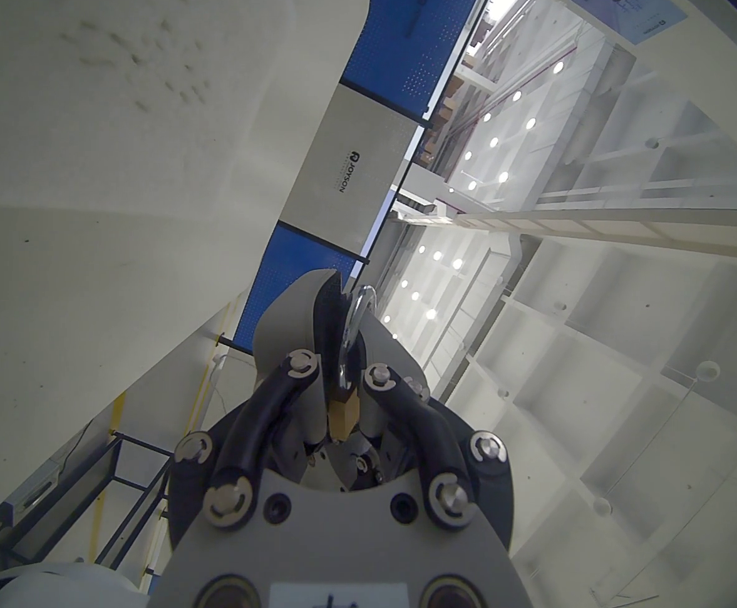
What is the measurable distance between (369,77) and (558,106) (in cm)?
473.1

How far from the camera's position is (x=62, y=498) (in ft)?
4.175

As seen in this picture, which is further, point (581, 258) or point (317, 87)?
point (581, 258)

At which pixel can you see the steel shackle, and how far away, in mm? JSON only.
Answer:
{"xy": [357, 319], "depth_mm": 117}

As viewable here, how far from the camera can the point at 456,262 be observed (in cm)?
729.8

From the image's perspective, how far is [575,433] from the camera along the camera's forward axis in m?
4.112

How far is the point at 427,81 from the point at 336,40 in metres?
2.583

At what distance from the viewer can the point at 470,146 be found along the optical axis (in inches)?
275.87

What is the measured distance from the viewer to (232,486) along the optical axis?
0.202ft

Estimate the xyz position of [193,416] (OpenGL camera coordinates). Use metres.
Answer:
(-2.042, -1.322, -3.328)

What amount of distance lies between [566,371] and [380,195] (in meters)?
3.845

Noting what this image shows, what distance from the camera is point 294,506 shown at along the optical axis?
0.062 m

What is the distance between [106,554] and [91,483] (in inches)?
20.62

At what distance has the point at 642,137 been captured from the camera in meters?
4.148

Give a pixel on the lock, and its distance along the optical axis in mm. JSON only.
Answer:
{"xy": [340, 415], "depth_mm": 122}

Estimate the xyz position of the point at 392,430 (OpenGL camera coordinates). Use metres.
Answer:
(0.007, -0.037, -0.088)

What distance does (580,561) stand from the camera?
11.673 ft

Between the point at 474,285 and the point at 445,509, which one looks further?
the point at 474,285
